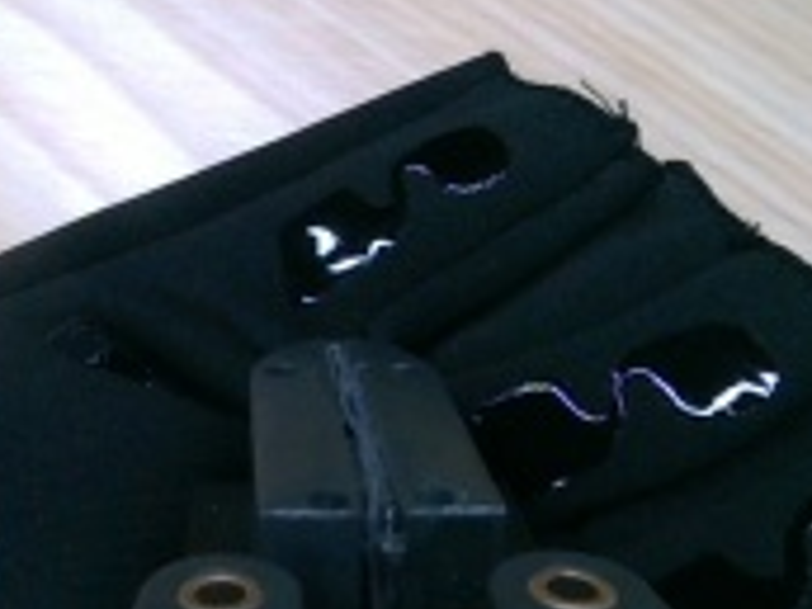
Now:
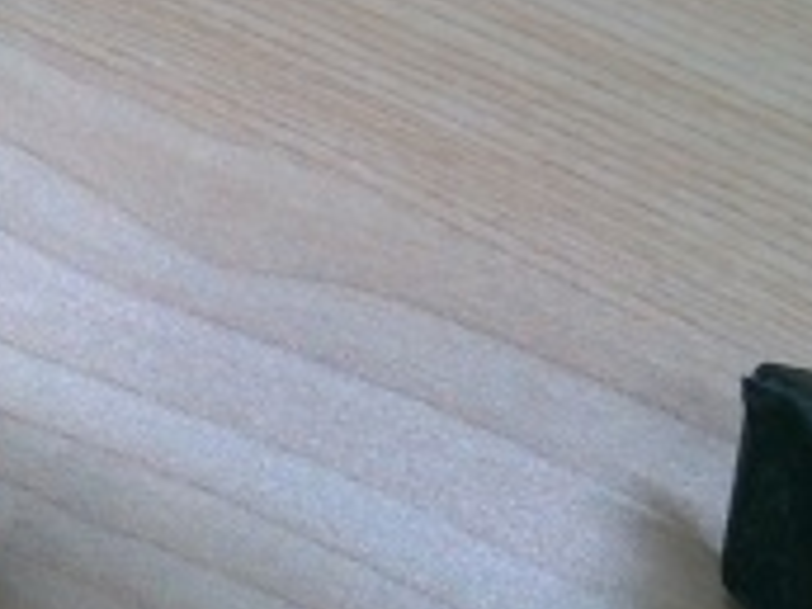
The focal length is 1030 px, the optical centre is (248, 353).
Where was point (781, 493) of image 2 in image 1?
on the gripper
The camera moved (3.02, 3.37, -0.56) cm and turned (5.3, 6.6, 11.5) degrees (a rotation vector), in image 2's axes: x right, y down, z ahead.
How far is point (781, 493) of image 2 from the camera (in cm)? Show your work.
Match in image 1: it moves with the camera, so can't triangulate
Depth ≈ 8.2 cm
